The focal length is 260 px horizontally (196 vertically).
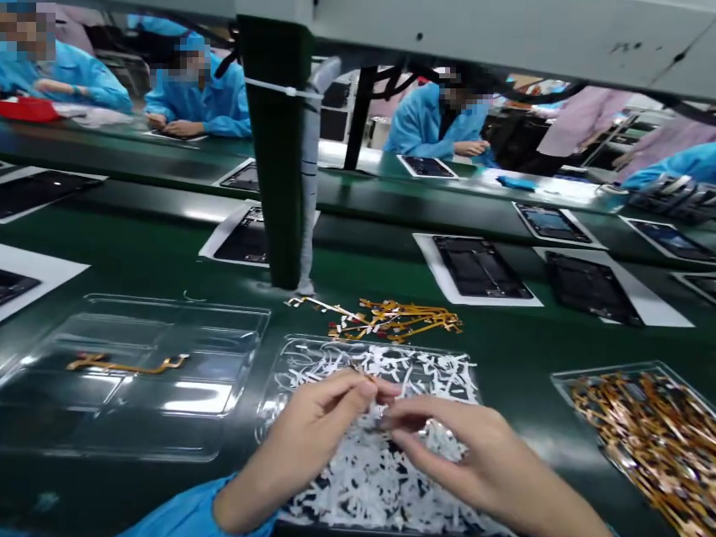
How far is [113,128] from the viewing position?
933 millimetres

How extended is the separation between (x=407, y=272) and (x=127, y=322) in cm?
48.7

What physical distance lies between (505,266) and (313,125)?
58.8cm

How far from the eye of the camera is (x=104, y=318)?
1.243 ft

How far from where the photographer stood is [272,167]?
9.66 inches

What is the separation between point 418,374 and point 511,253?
498mm

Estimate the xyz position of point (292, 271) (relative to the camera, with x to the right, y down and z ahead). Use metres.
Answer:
(-0.101, 0.004, 0.399)

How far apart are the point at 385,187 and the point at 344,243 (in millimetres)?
485

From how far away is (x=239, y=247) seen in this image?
1.767 feet

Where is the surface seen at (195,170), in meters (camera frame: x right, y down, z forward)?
(-0.482, -0.387, 0.738)

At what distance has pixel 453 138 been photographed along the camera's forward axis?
1.231 metres

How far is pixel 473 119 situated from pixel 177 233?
1394 mm

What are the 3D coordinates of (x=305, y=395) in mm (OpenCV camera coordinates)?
(-44, 139, 224)

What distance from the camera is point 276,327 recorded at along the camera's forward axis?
15.92 inches

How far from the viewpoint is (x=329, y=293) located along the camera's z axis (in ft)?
1.553

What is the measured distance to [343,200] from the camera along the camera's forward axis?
1.003m

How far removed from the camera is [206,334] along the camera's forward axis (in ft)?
1.247
